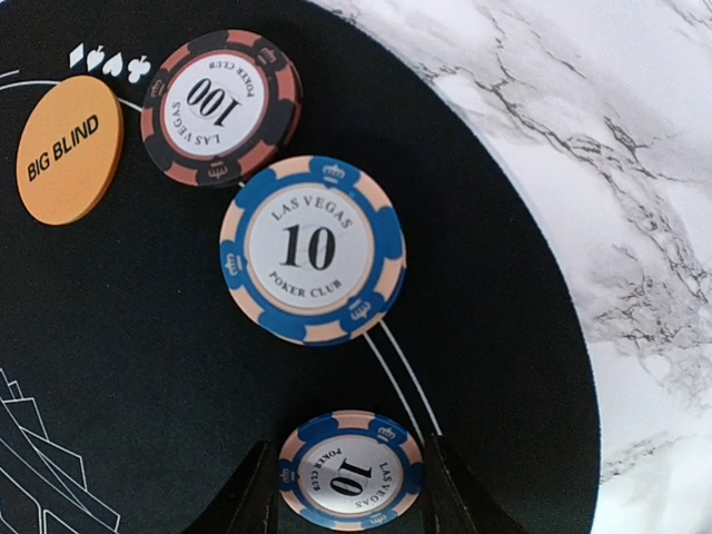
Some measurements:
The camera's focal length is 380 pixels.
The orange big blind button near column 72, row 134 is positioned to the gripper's left.
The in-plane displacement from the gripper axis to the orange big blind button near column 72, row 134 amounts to 9 cm to the left and 8 cm up.
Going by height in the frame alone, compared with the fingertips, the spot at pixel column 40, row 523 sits lower.
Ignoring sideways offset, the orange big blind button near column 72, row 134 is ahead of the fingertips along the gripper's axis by 4 cm.
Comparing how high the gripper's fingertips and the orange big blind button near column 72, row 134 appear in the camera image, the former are lower.
